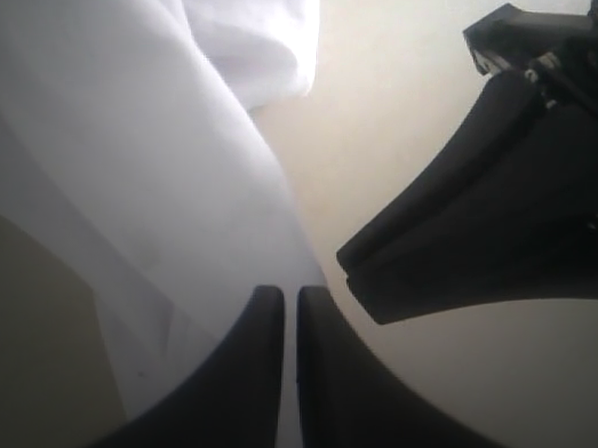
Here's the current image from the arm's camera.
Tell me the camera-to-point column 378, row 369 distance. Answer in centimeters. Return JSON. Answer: {"value_cm": 9.1}
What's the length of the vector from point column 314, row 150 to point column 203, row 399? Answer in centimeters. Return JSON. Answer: {"value_cm": 18.5}
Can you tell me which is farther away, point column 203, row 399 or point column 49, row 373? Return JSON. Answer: {"value": "point column 49, row 373"}
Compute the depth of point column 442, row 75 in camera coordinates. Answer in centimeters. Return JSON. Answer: {"value_cm": 28.7}
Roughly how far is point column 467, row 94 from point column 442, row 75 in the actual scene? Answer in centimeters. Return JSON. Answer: {"value_cm": 1.8}
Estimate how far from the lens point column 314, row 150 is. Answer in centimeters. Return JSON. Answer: {"value_cm": 25.5}
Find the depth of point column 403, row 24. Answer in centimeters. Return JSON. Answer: {"value_cm": 27.7}
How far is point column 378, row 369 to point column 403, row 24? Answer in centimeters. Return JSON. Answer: {"value_cm": 22.5}
